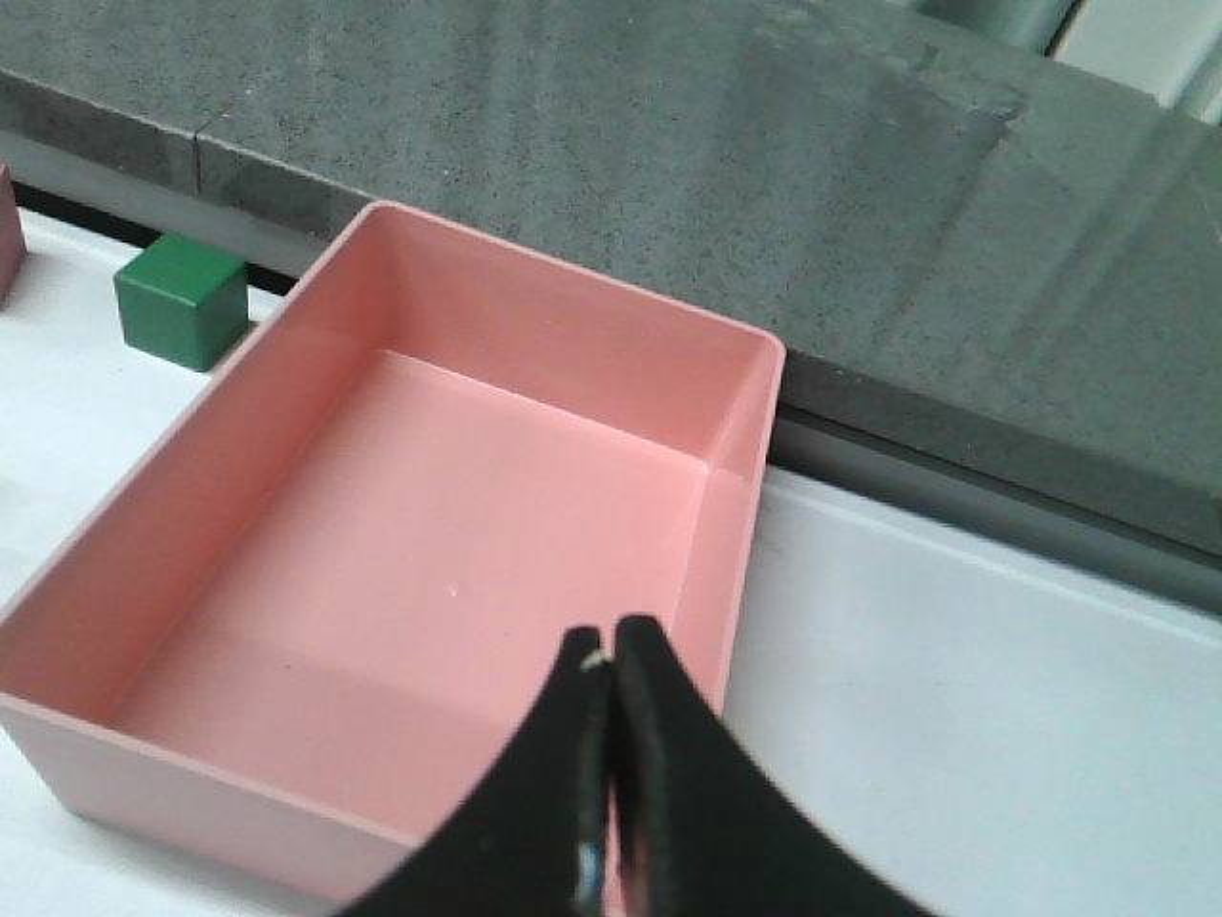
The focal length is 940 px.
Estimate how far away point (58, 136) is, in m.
0.542
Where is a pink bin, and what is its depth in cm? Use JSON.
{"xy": [482, 447], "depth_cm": 53.6}
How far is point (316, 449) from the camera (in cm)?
50.5
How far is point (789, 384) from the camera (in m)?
0.541
